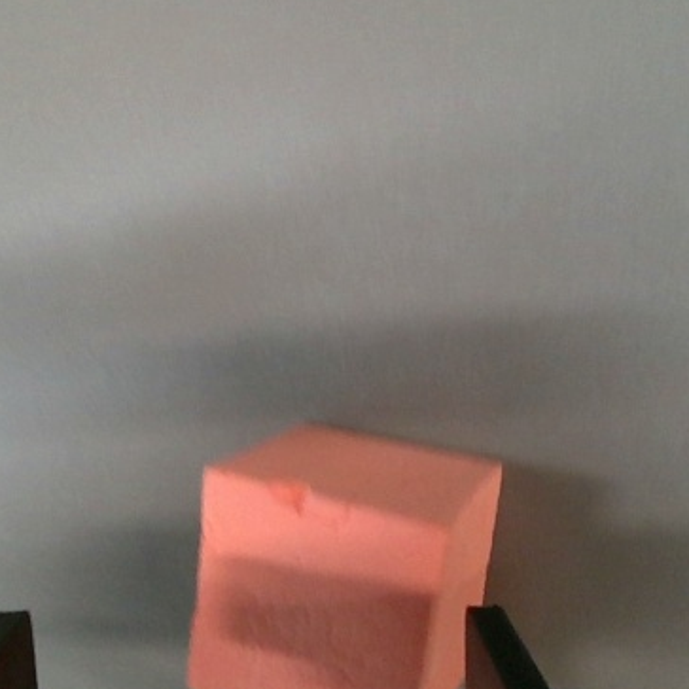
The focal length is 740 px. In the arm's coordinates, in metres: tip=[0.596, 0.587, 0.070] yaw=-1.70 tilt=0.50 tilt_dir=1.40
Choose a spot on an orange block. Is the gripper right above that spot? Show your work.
Orange block: pixel (343, 553)
Spot straight below the gripper: (262, 615)
Error right in the image ≈ 0.021 m
Error up in the image ≈ 0.018 m
Image right, in the arm's axes = (cos(yaw), sin(yaw)) = (cos(-1.70), sin(-1.70)) = (-0.129, -0.992)
Image up, in the arm's axes = (-sin(yaw), cos(yaw)) = (0.992, -0.129)
Move = error right × image right + error up × image up = 0.021 × (-0.129, -0.992) + 0.018 × (0.992, -0.129) = (0.015, -0.023) m
Target = tip + move = (0.596, 0.587) + (0.015, -0.023) = (0.611, 0.564) m
Length of the move = √(0.015² + (-0.023)²) = 0.027 m
Lined up (within 0.02 m)? 0.027 ≥ 0.02, so no
